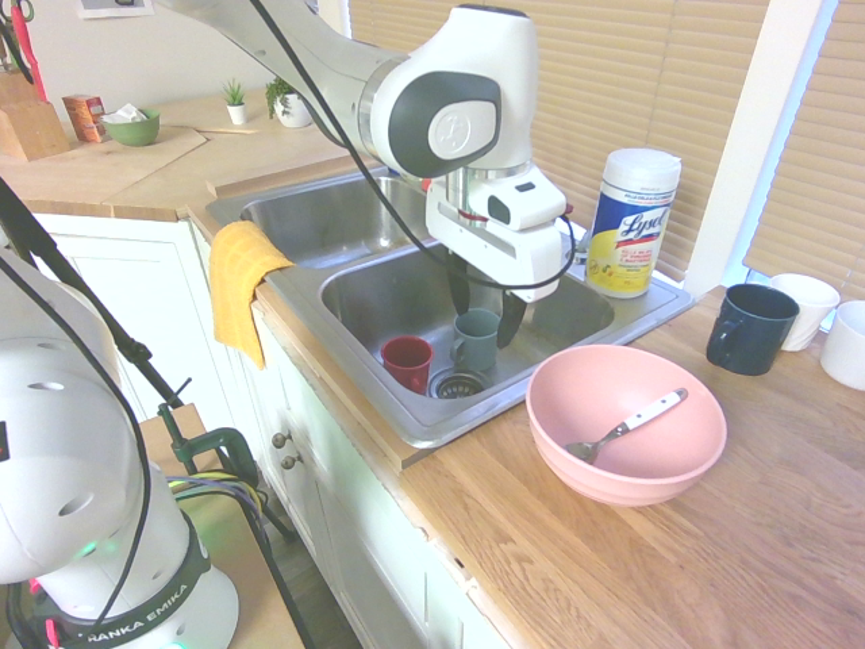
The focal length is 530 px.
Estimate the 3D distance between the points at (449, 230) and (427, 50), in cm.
22.1
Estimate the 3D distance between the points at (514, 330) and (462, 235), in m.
0.124
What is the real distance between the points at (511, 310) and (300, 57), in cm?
32.0
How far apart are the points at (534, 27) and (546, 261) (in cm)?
20.4
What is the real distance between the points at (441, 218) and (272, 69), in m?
0.248
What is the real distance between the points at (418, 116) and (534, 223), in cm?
15.1
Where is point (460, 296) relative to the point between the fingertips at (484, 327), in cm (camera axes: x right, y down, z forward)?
-3.0, -3.9, 0.7
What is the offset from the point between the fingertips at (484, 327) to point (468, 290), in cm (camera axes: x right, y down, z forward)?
-2.0, -4.8, 1.0
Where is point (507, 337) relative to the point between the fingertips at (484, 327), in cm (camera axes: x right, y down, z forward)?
2.2, 1.1, -4.7
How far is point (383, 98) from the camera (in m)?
0.426
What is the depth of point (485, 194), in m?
0.510
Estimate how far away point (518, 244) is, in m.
0.516
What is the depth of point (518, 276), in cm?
54.1
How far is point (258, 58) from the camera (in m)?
0.436
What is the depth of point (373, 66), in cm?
45.0
